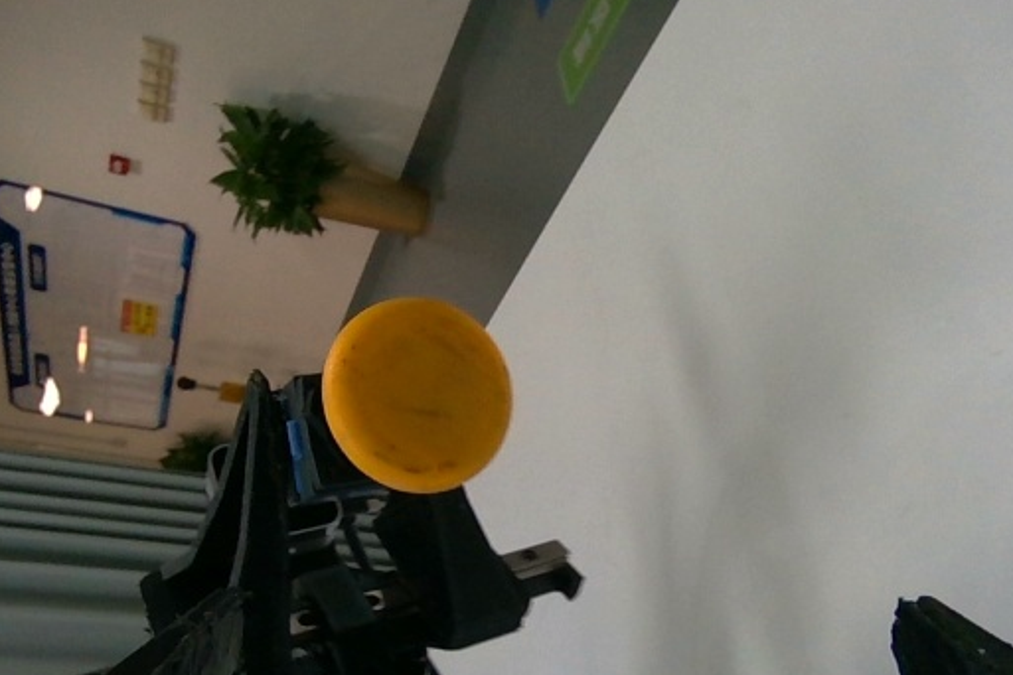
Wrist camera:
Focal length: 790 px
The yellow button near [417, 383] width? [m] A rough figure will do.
To fit around the yellow button near [417, 383], the fingers should spread 0.04 meters.
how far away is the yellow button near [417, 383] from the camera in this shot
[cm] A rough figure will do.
The distance from the camera to the yellow button near [417, 383] is 17 centimeters.
